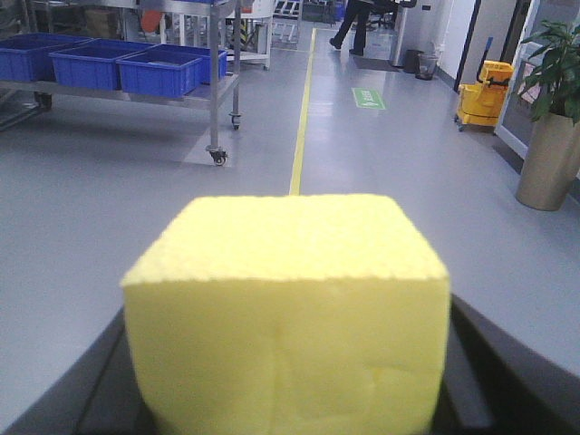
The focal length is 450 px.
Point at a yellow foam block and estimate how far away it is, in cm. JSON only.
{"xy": [286, 272], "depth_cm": 7.5}
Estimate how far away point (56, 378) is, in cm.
125.9
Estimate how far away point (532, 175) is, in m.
2.392
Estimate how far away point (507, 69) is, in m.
3.348
